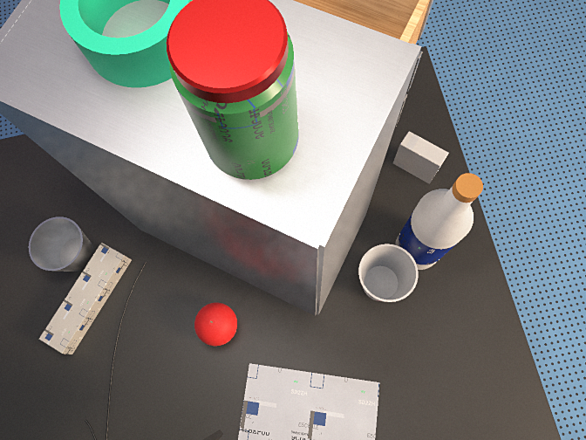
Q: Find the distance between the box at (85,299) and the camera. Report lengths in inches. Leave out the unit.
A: 32.7
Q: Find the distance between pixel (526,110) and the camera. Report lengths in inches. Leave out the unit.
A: 64.6
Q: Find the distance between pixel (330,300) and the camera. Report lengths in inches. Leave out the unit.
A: 33.6
